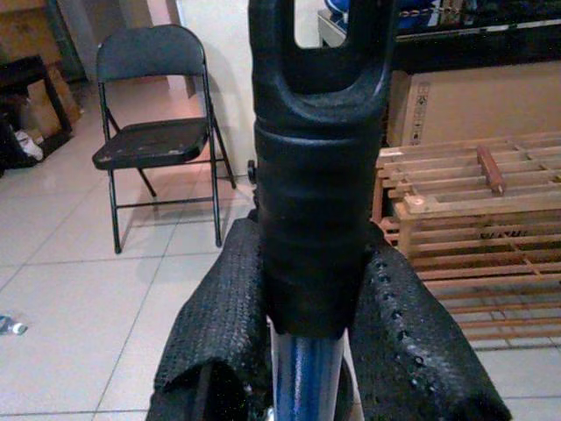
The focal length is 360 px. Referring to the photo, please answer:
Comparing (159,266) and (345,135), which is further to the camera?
(159,266)

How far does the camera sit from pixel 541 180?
659 mm

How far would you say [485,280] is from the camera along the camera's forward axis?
0.757 m

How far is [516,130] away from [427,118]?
23.0 centimetres

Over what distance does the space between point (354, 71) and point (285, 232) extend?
0.032 m

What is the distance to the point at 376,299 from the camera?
6.8 centimetres

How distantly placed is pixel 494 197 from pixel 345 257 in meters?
0.654

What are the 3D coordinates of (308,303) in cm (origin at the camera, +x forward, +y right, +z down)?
(7.8, 0.6, 2.2)

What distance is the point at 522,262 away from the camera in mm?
797

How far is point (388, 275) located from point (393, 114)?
2.762 feet

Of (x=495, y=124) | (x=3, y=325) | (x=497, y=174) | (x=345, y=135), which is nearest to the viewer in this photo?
(x=345, y=135)

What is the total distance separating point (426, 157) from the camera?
784mm

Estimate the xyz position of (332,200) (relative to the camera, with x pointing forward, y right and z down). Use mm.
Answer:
(64, 9, -1)

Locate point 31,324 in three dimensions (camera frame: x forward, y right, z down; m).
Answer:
(1.094, -0.773, 0.372)

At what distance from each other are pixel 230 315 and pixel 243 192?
5.196 feet

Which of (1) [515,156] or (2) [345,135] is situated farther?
(1) [515,156]

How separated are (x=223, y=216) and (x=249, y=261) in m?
1.437

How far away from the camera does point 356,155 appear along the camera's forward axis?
6.3 centimetres

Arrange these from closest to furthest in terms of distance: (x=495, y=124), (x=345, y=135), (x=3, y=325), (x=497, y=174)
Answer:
1. (x=345, y=135)
2. (x=497, y=174)
3. (x=495, y=124)
4. (x=3, y=325)

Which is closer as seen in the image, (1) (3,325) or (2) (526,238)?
(2) (526,238)

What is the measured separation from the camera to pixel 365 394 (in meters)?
0.071

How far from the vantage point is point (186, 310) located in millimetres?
64

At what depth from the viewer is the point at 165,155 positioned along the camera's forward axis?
1.142 m
